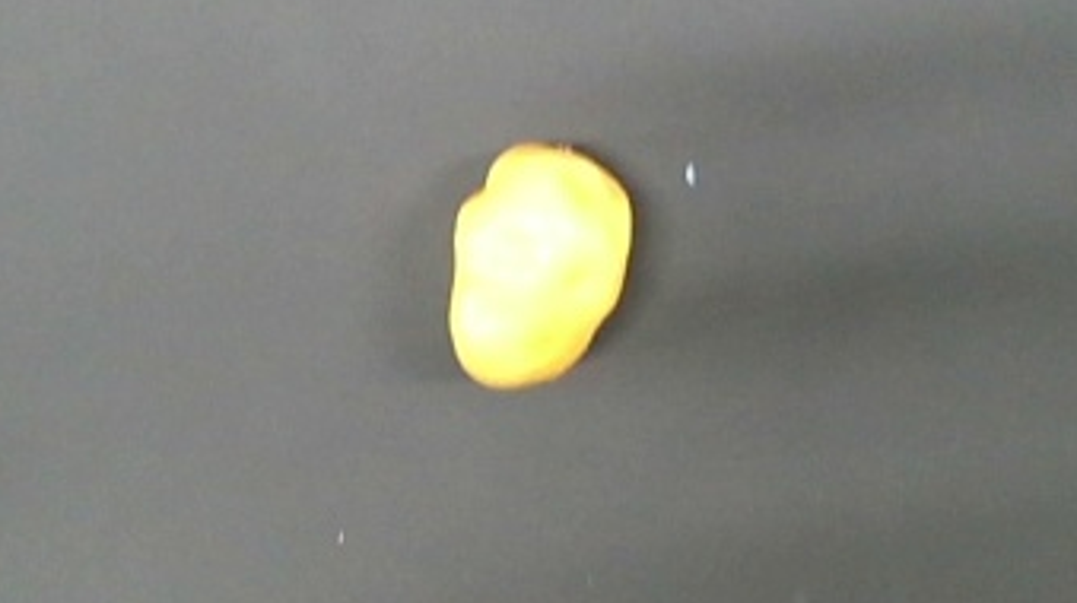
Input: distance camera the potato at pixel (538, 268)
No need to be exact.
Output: approx. 0.44 metres
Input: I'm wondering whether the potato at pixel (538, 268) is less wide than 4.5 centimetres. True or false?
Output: false
